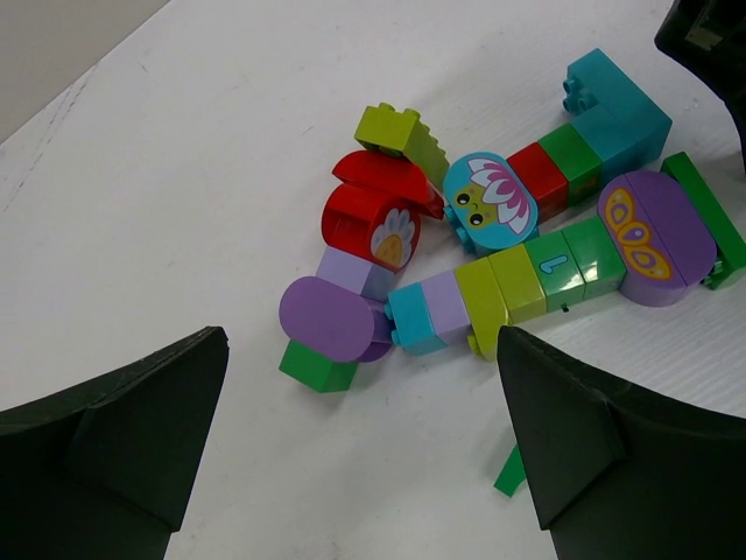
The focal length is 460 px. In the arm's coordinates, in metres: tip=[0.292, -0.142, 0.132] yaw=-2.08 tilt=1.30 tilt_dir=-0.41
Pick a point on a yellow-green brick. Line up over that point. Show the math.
Yellow-green brick: pixel (511, 265)
Where the gripper would land: (442, 392)
Gap right in the image ≈ 0.046 m
Gap up in the image ≈ 0.055 m
Image right, in the arm's axes = (cos(yaw), sin(yaw)) = (cos(-2.08), sin(-2.08)) = (-0.487, -0.873)
Image up, in the arm's axes = (-sin(yaw), cos(yaw)) = (0.873, -0.487)
Move = gap right × image right + gap up × image up = 0.046 × (-0.487, -0.873) + 0.055 × (0.873, -0.487) = (0.026, -0.067) m
Target = tip + move = (0.292, -0.142) + (0.026, -0.067) = (0.318, -0.209) m
Distance to move = √(0.026² + (-0.067)²) = 0.072 m
Lined up before the move (within 0.02 m)? 0.072 ≥ 0.02, so no
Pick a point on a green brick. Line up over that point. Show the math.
Green brick: pixel (597, 257)
Where the gripper would land: (442, 392)
Gap right in the image ≈ 0.086 m
Gap up in the image ≈ 0.053 m
Image right, in the arm's axes = (cos(yaw), sin(yaw)) = (cos(-2.08), sin(-2.08)) = (-0.487, -0.873)
Image up, in the arm's axes = (-sin(yaw), cos(yaw)) = (0.873, -0.487)
Move = gap right × image right + gap up × image up = 0.086 × (-0.487, -0.873) + 0.053 × (0.873, -0.487) = (0.004, -0.101) m
Target = tip + move = (0.292, -0.142) + (0.004, -0.101) = (0.296, -0.243) m
Distance to move = √(0.004² + (-0.101)²) = 0.101 m
Lined up before the move (within 0.02 m)? 0.101 ≥ 0.02, so no
